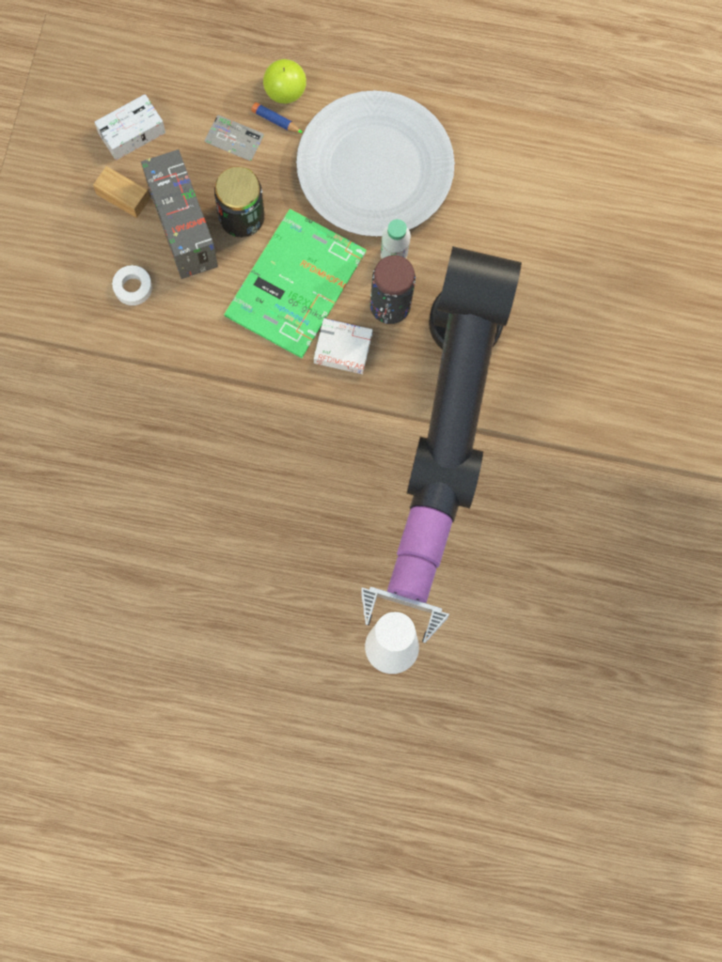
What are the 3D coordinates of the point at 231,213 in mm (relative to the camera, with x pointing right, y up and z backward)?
(-202, 418, -2065)

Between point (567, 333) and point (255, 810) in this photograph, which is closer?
point (567, 333)

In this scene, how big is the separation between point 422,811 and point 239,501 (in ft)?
2.42

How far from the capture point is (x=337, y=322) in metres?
2.10

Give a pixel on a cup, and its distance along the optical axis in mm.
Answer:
[392,643], 1857 mm

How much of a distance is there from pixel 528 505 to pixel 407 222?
2.751ft

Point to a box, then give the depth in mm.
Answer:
(180, 213), 2060 mm

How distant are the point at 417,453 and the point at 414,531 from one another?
0.12m

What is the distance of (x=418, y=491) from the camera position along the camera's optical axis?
1.97 meters

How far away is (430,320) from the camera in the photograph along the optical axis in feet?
6.91

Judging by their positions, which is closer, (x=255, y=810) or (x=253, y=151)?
(x=253, y=151)

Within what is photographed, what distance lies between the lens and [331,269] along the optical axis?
7.023ft

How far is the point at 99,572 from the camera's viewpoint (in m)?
2.73

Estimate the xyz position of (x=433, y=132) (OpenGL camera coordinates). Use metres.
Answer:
(0.121, 0.578, -2.190)

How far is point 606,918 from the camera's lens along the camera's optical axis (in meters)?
2.60

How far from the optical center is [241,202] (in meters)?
2.05

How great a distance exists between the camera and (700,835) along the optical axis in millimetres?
2643

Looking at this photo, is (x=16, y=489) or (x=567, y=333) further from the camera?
(x=16, y=489)

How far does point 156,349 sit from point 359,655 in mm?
883
